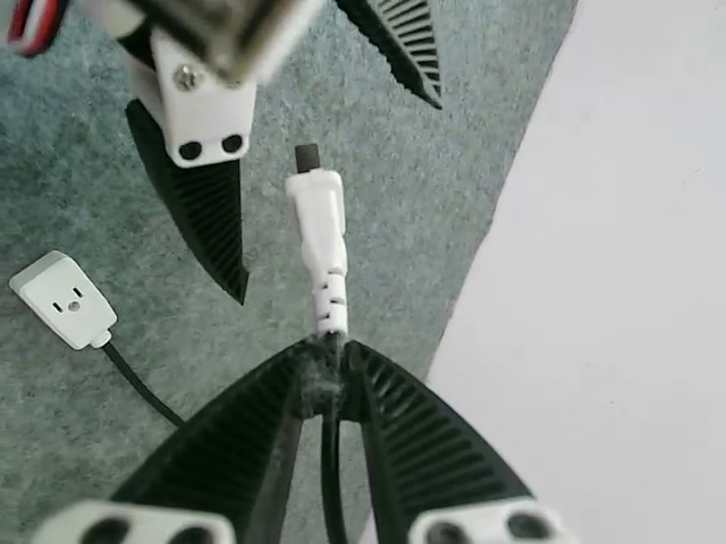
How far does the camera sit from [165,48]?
10.2cm

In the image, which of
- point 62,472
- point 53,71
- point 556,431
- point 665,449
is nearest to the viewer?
point 53,71

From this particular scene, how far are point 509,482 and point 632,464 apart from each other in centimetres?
40.3

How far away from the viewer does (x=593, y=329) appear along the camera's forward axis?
1.547 feet

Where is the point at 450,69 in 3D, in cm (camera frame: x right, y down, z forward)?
(7.0, -18.6, 47.1)

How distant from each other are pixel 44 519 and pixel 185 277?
16.5cm

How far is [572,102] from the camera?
56.4cm

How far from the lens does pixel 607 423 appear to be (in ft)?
1.440

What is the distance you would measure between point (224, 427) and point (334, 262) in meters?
0.043

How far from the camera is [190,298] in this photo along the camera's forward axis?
1.113 ft

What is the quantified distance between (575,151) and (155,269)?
1.417ft

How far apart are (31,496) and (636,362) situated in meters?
0.453

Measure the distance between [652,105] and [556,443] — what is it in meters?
0.343

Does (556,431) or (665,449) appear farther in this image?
(556,431)

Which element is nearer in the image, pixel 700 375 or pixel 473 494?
pixel 473 494

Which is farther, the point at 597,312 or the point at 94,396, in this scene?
the point at 597,312

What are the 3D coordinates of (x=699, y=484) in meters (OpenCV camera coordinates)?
(0.247, 0.161, 0.389)

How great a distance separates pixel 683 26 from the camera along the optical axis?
52.0cm

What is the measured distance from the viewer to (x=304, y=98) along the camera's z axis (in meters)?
0.367

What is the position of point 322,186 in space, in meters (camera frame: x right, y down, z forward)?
(-0.012, -0.020, 0.118)

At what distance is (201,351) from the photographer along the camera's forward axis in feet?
1.159

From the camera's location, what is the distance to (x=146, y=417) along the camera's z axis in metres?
0.336

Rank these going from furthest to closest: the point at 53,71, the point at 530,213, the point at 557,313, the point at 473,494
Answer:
the point at 530,213, the point at 557,313, the point at 53,71, the point at 473,494
